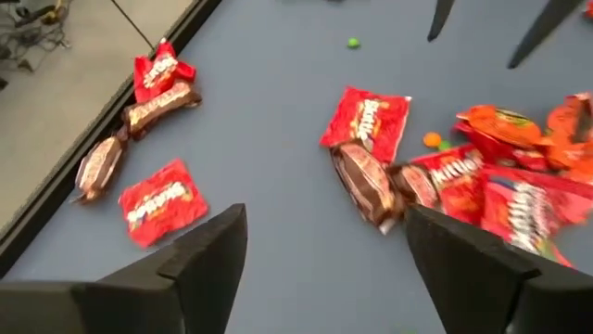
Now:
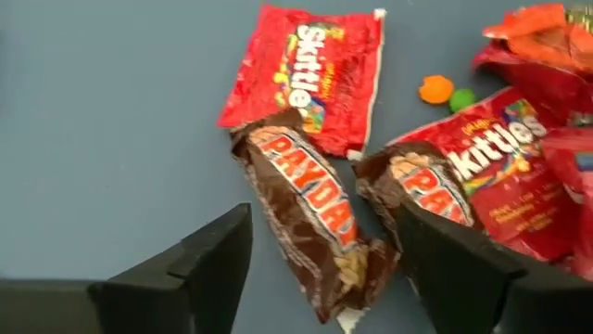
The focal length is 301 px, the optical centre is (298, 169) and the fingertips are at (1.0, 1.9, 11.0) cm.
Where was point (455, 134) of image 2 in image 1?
[437, 161]
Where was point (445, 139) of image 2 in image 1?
[432, 163]
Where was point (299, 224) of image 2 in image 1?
[362, 186]
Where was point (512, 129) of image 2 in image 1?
[466, 163]
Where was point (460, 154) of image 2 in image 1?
[438, 171]
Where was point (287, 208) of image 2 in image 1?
[359, 179]
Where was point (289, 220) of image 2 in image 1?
[358, 184]
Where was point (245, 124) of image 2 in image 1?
[335, 143]
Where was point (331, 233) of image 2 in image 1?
[379, 188]
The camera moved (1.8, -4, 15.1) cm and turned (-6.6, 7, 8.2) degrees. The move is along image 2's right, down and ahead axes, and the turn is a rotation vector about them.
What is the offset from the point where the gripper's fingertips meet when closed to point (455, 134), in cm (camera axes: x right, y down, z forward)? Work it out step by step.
In image 1: (437, 161)
Lens distortion: small
With the camera's turn undone = (437, 161) rotated by (6.6, -7, -8.2) degrees = (391, 111)
Shift in x = 391 - 455 = -64 px
Pixels from centre = 391 - 298 = 93 px
Depth = (focal length · move right - pixels from centre · move ahead) / shift = (301 · 1.8 - 93 · 15.1) / (-64) = (541.8 - 1404.3) / (-64) = -862.5 / (-64) = 13.5 cm
Right of the camera = (x - centre x) · depth / focal length = (455 - 298) · 13.5 / 301 = 7.0 cm
Down from the camera = (y - centre y) · depth / focal length = (134 - 169) · 13.5 / 301 = -1.6 cm
From the fingertips = (right, down, depth) - fingertips = (7.0, -1.6, 13.5) - (1.0, 1.9, 11.0) = (6.0, -3.5, 2.5) cm
If I closed now, would that point be between the fingertips? no
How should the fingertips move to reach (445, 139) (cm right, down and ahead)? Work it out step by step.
In image 1: (432, 163)
Lens distortion: small
With the camera's turn undone = (432, 163) rotated by (6.6, -7, -8.2) degrees = (387, 113)
Shift in x = 387 - 445 = -58 px
Pixels from centre = 387 - 298 = 89 px
Depth = (focal length · move right - pixels from centre · move ahead) / shift = (301 · 1.8 - 89 · 15.1) / (-58) = (541.8 - 1343.9) / (-58) = -802.1 / (-58) = 13.8 cm
Right of the camera = (x - centre x) · depth / focal length = (445 - 298) · 13.8 / 301 = 6.7 cm
Down from the camera = (y - centre y) · depth / focal length = (139 - 169) · 13.8 / 301 = -1.4 cm
From the fingertips = (right, down, depth) - fingertips = (6.7, -1.4, 13.8) - (1.0, 1.9, 11.0) = (5.7, -3.3, 2.8) cm
If I closed now, would that point be between the fingertips? no
